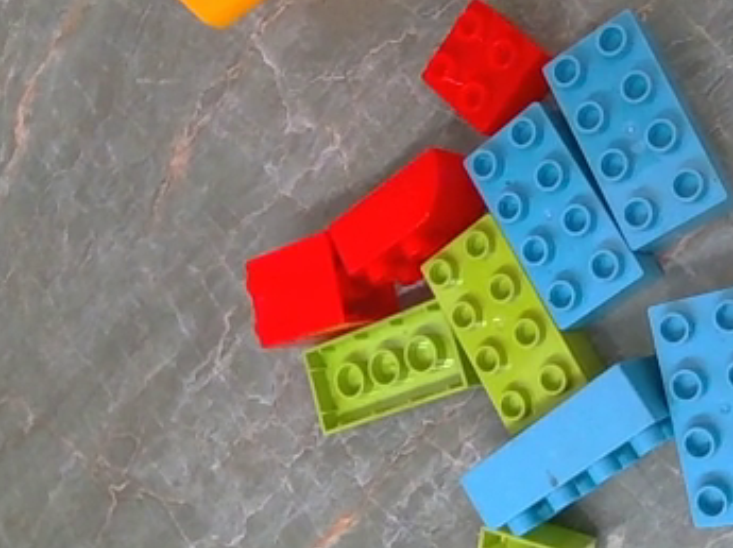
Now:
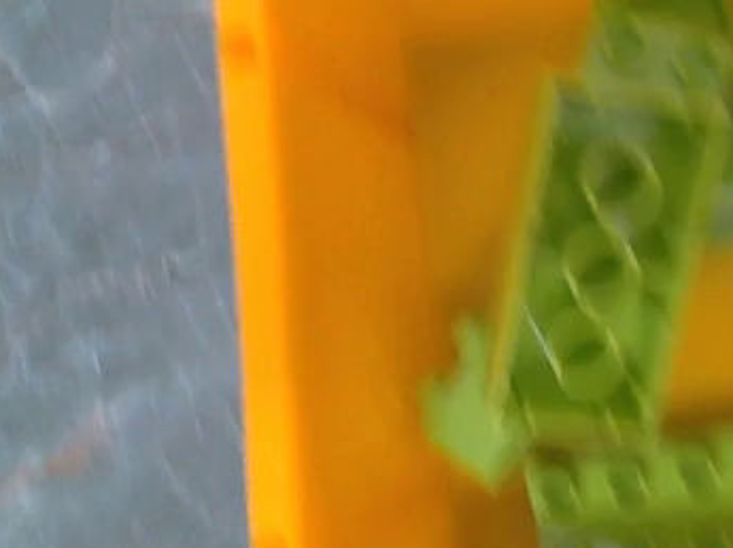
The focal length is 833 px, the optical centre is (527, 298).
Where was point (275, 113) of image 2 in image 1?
out of view
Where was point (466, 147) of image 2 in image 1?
out of view
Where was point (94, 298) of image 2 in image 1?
out of view
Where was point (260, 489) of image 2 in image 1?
out of view
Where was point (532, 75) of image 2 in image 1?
out of view
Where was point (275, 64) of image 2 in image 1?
out of view
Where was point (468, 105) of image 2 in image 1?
out of view
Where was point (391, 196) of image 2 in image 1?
out of view
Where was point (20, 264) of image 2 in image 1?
out of view
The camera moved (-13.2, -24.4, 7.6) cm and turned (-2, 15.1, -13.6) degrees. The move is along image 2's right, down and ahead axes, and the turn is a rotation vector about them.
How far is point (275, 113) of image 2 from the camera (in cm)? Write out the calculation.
Same point in image 1: out of view, so can't triangulate
Depth ≈ 14.3 cm
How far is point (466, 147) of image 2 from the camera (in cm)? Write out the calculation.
Same point in image 1: out of view, so can't triangulate
Depth ≈ 21.2 cm
